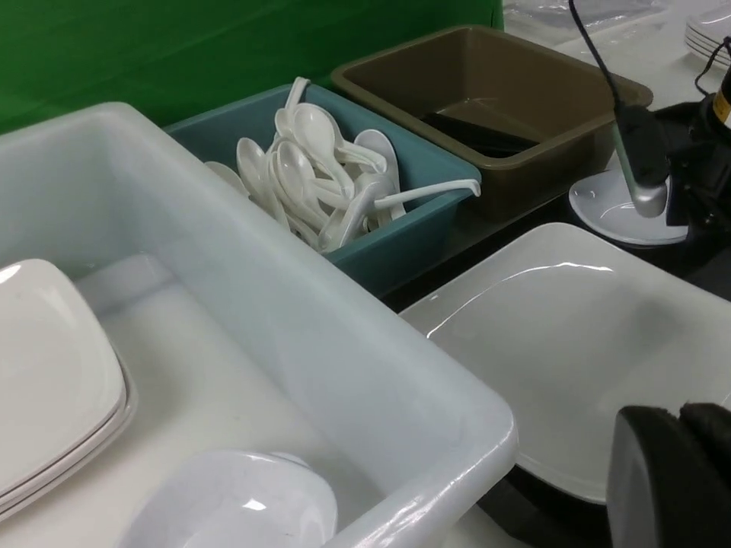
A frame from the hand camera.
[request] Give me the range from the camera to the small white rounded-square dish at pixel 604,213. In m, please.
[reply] 0.677 m
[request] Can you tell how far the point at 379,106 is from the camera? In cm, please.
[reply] 72.6 cm
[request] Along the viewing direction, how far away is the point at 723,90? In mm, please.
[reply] 476 mm
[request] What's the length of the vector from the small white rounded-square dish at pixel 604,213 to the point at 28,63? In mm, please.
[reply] 550 mm
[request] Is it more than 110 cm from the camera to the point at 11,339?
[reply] No
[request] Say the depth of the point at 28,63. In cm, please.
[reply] 62.5 cm
